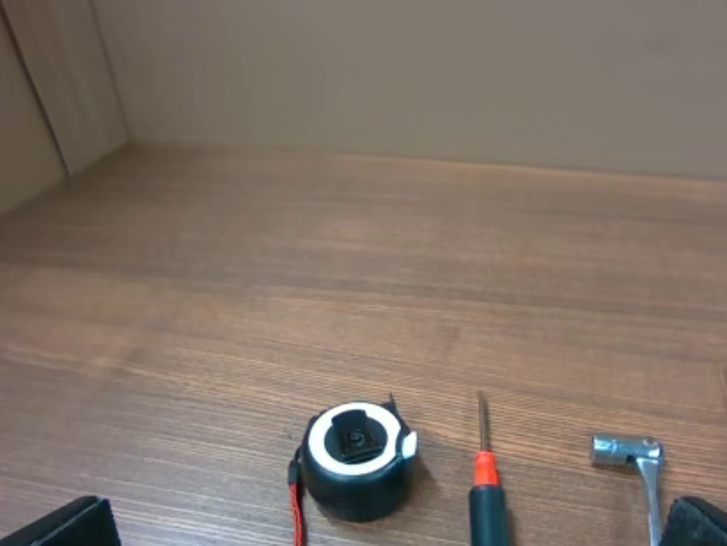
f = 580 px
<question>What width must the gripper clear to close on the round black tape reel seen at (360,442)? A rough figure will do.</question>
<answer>5 cm</answer>
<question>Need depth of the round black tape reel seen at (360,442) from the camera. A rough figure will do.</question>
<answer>27 cm</answer>
